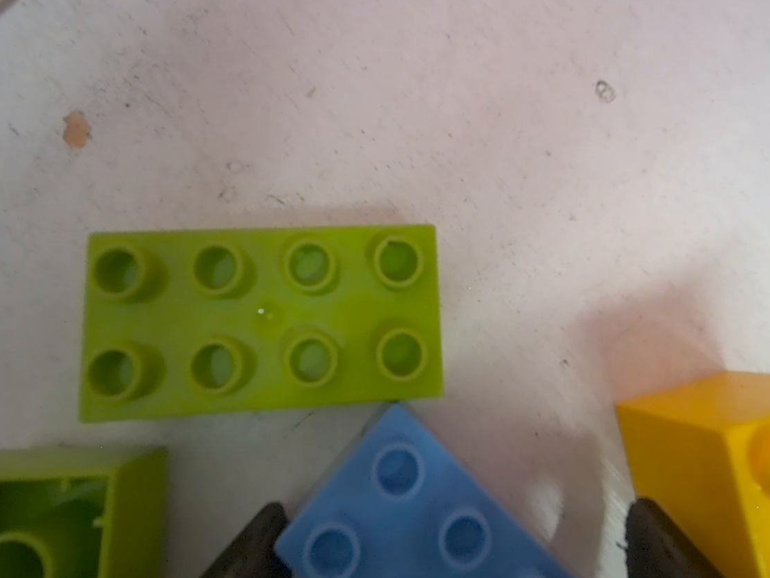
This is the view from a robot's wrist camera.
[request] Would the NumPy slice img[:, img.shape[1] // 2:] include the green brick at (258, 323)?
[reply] no
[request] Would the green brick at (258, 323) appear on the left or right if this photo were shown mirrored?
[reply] right
